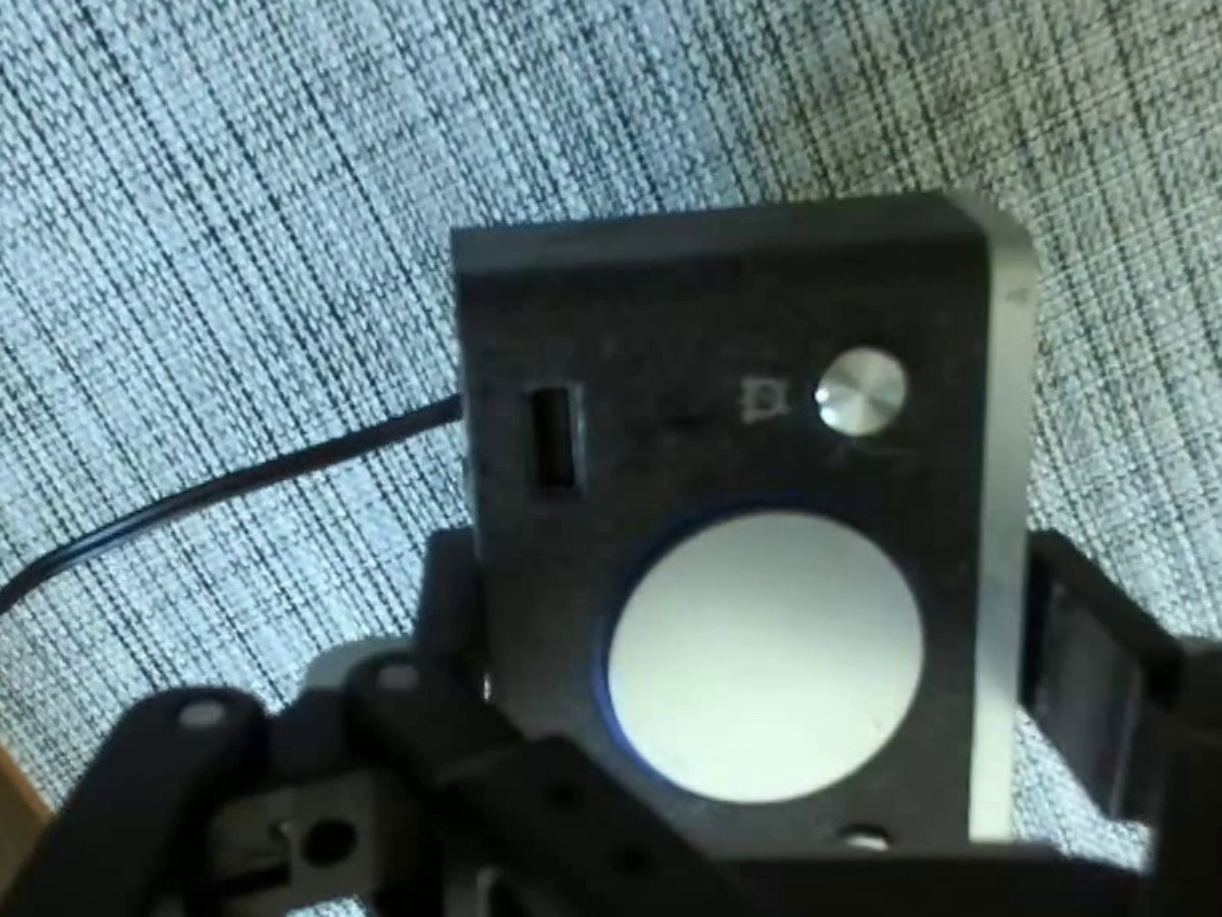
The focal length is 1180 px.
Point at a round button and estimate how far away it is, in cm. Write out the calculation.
Position in the image: (766, 664)
Edges: (655, 768), (878, 546)
Size in the image = √((878 - 655)² + (768 - 546)²) = 315 px
Physical size ≈ 3.9 cm
Distance from the camera = focal length · physical size / size in the image = 1180 · 3.9 / 315 = 14.6 cm
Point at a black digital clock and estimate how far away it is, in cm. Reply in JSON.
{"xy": [725, 461], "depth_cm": 13.8}
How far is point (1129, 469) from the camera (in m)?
0.24
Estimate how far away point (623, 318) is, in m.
0.14
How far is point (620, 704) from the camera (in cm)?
14.5
